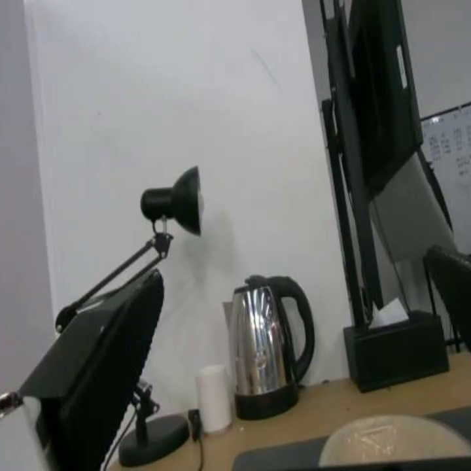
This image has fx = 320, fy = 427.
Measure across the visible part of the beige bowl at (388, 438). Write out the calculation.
Real span ≈ 14.1 cm
Opposite edges: (325, 443), (459, 434)
Span in pixels = √((459 - 325)² + (443 - 434)²) = 134 px
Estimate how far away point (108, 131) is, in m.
0.934
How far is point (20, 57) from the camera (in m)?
0.943
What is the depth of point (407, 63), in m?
0.768
